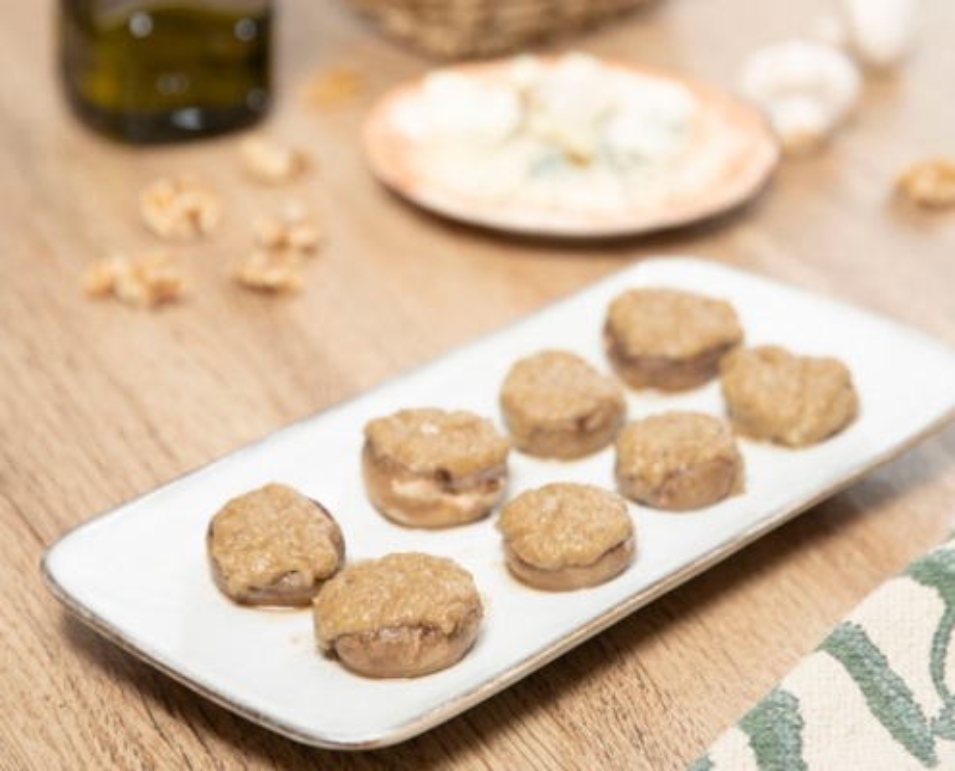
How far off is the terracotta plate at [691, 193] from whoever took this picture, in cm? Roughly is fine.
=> Looks like 91 centimetres.
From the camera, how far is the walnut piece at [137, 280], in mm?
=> The camera is 862 millimetres from the walnut piece at [137, 280].
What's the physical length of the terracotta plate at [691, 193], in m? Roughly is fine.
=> 0.15 metres.
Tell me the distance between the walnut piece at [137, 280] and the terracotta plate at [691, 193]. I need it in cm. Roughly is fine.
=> ~20 centimetres
